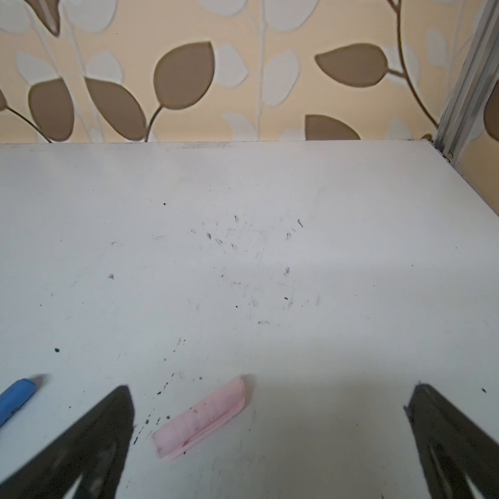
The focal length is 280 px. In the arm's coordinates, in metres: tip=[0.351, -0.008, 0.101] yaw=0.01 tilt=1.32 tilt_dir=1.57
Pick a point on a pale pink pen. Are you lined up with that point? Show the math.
Pale pink pen: at (219, 408)
Going straight down, the gripper lands at: (266, 473)
Gap right in the picture ≈ -0.030 m
Gap up in the picture ≈ 0.031 m
Picture right, in the arm's axes = (cos(yaw), sin(yaw)) = (cos(0.01), sin(0.01)) = (1.000, 0.010)
Picture up, in the arm's axes = (-sin(yaw), cos(yaw)) = (-0.010, 1.000)
Move = gap right × picture right + gap up × picture up = -0.030 × (1.000, 0.010) + 0.031 × (-0.010, 1.000) = (-0.030, 0.031) m
Target = tip + move = (0.351, -0.008) + (-0.030, 0.031) = (0.321, 0.023) m
Length of the move = √((-0.030)² + 0.031²) = 0.043 m
Lined up (within 0.02 m)? 0.043 ≥ 0.02, so no
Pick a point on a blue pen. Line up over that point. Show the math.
Blue pen: at (6, 404)
Going straight down, the gripper lands at: (266, 473)
Gap right in the picture ≈ -0.159 m
Gap up in the picture ≈ 0.032 m
Picture right, in the arm's axes = (cos(yaw), sin(yaw)) = (cos(0.01), sin(0.01)) = (1.000, 0.010)
Picture up, in the arm's axes = (-sin(yaw), cos(yaw)) = (-0.010, 1.000)
Move = gap right × picture right + gap up × picture up = -0.159 × (1.000, 0.010) + 0.032 × (-0.010, 1.000) = (-0.159, 0.030) m
Target = tip + move = (0.351, -0.008) + (-0.159, 0.030) = (0.192, 0.022) m
Length of the move = √((-0.159)² + 0.030²) = 0.162 m
Lined up already (within 0.02 m)? 0.162 ≥ 0.02, so no
